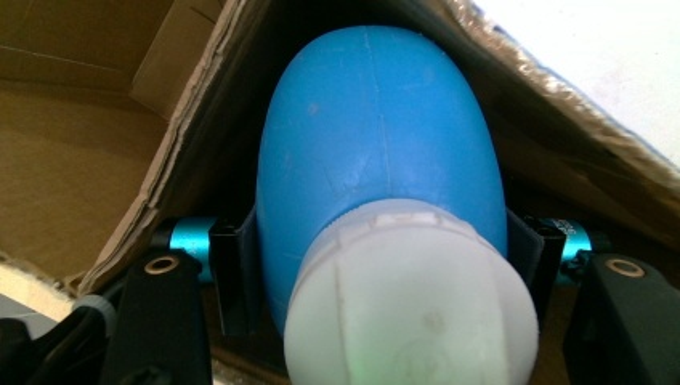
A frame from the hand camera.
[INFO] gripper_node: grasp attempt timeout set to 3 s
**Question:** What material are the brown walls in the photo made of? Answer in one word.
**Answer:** Cardboard

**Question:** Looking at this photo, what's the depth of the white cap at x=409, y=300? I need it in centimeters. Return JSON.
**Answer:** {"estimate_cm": 5.2}

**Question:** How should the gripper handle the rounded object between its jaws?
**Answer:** Hold it firmly by both sides without squeezing too hard, and lift it clear of the box walls.

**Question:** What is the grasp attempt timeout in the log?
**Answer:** 3 s

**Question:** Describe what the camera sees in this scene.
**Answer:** A blue plastic bottle with a whitish cap sits between the two black jaws of a gripper. Brown cardboard walls surround it, and there is a white surface in the upper right corner.

